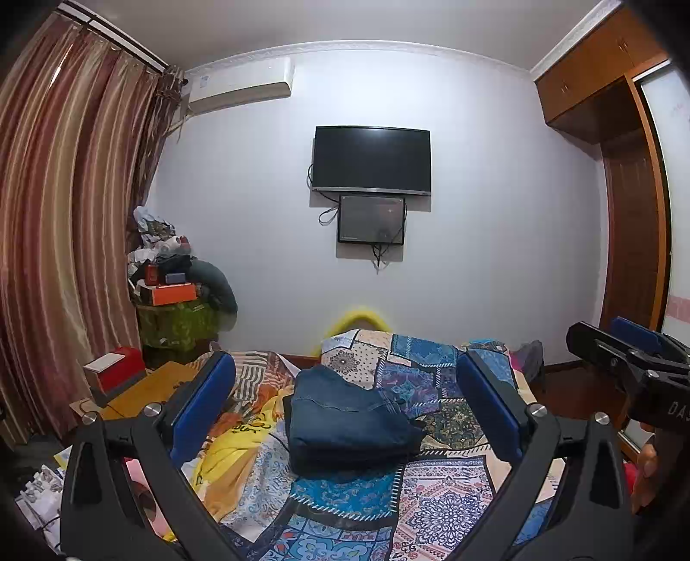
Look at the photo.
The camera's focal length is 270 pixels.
(1) quick check: the spot at (291, 138) or the yellow garment at (229, 449) closer to cam? Answer in a sentence.
Solution: Of the spot at (291, 138) and the yellow garment at (229, 449), the shallower in depth is the yellow garment at (229, 449).
(2) Depth estimate for the bed at (431, 488), please. Measure in feet. A rough figure will do. Answer in a sentence.
Solution: The distance from the camera to the bed at (431, 488) comes out to 1 ft.
(3) Along the viewing direction, how far away is the spot at (446, 261) (feet)? A rough figure will do. Answer in a sentence.
Solution: The range from the camera to the spot at (446, 261) is 5 ft.
(4) Determine whether the spot at (458, 485) or the spot at (145, 213) is closer to the camera. Answer in a sentence.
Solution: Comparing the spot at (458, 485) and the spot at (145, 213), the smaller distance from the camera belongs to the spot at (458, 485).
(5) Depth estimate for the spot at (423, 203), please. Measure in feet. A rough figure will do. Answer in a sentence.
Solution: In camera coordinates, the spot at (423, 203) has a depth of 5 ft.
